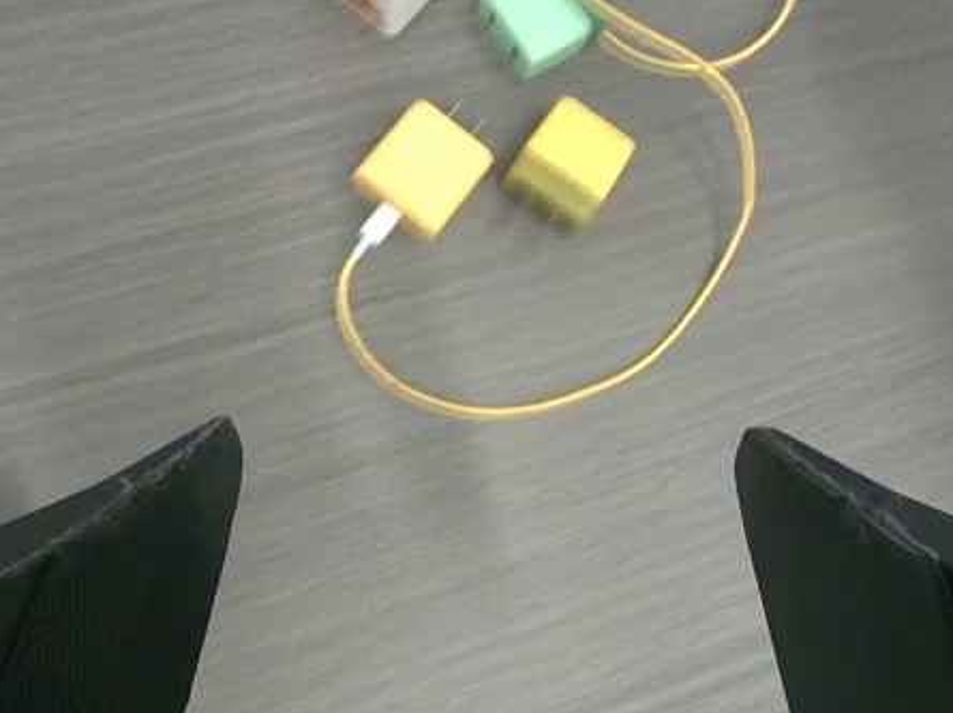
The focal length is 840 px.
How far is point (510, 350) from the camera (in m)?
0.370
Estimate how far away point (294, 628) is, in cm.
33.9
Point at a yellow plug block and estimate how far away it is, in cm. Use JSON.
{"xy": [431, 161], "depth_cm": 34.6}
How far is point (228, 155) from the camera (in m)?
0.358
